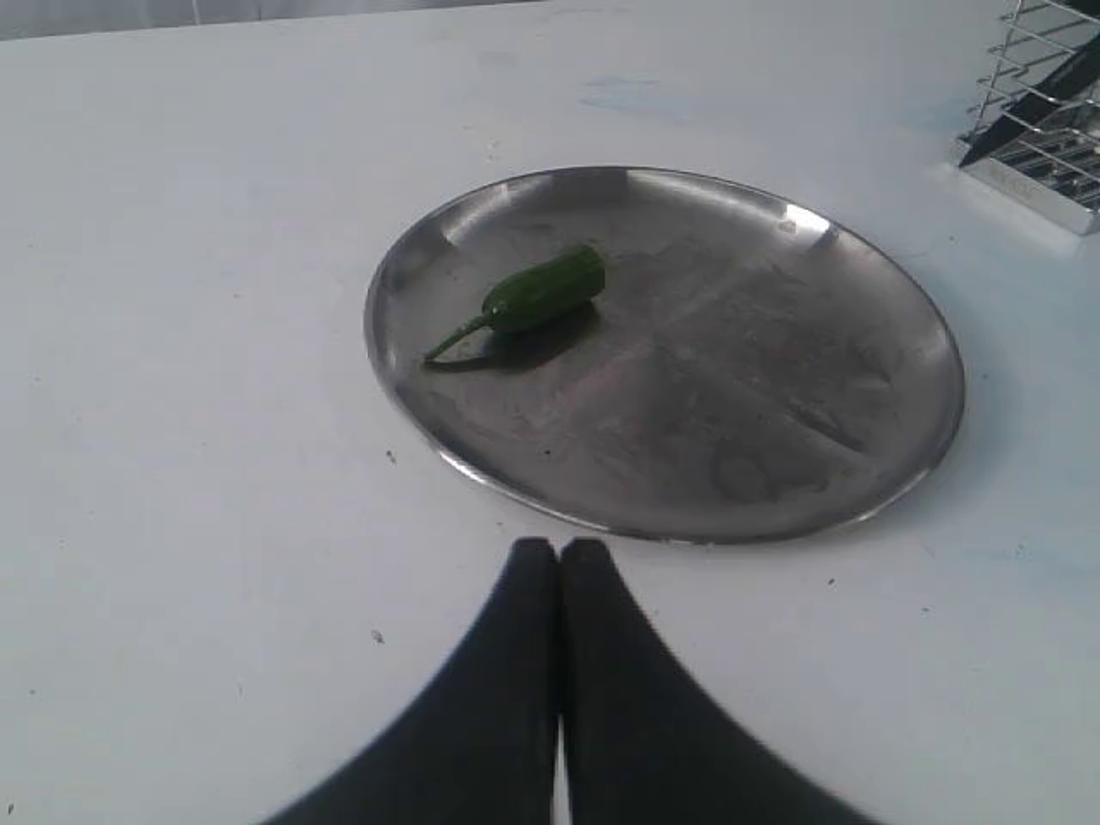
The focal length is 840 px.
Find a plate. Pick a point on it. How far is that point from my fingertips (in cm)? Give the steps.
Where the fingertips would meet: at (558, 599), depth: about 12.0 cm
Plate: at (774, 432), depth: about 33.4 cm
Ahead = object depth - fingertip depth = 33.4 - 12.0 = 21.4 cm
Right of the fingertips: about 8.8 cm
Down from the fingertips: about -0.9 cm
Straight-line distance = sqrt(ahead^2 + right^2 + down^2) = sqrt(21.4^2 + 8.8^2 + (-0.9)^2) = 23.2 cm
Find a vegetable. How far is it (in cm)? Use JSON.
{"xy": [547, 286], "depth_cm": 36.5}
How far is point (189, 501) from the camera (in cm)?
29.0
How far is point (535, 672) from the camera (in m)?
0.082
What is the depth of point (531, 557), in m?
0.109
